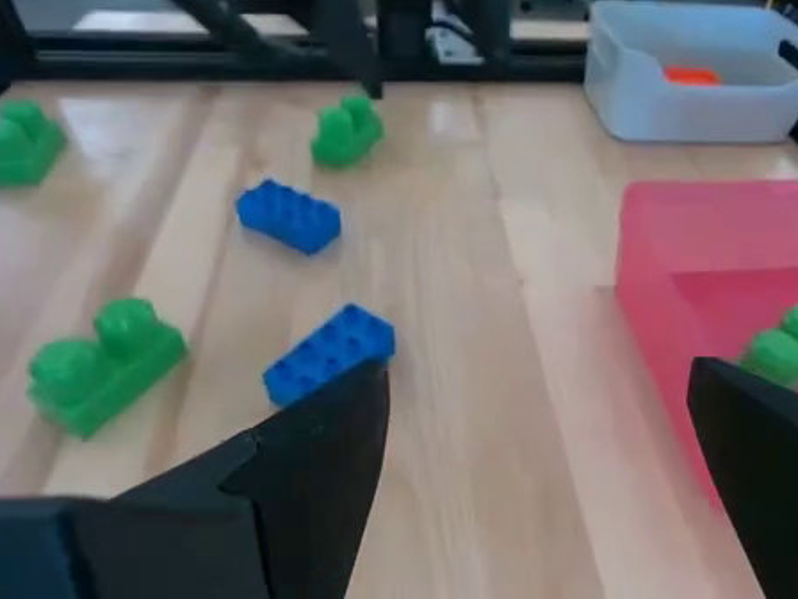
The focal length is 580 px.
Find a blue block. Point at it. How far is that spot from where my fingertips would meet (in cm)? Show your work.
Where the fingertips would meet: pixel (538, 380), depth: about 10.9 cm
Blue block: pixel (280, 213), depth: about 36.3 cm
Forward = object depth - fingertip depth = 36.3 - 10.9 = 25.4 cm
Right of the fingertips: about -13.7 cm
Down from the fingertips: about -6.2 cm
Distance = sqrt(forward^2 + right^2 + down^2) = sqrt(25.4^2 + (-13.7)^2 + (-6.2)^2) = 29.5 cm
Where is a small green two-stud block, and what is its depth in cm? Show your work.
Pixel: (91, 375)
Edge pixels: (85, 339), (132, 401)
Span in the image = sqrt((132 - 85)^2 + (401 - 339)^2) = 78 px
True span: about 3.6 cm
Distance from the camera = focal length * true span / span in the image = 580 * 3.6 / 78 = 26.8 cm
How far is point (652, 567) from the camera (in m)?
0.236
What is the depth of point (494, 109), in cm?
52.9
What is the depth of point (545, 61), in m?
0.574
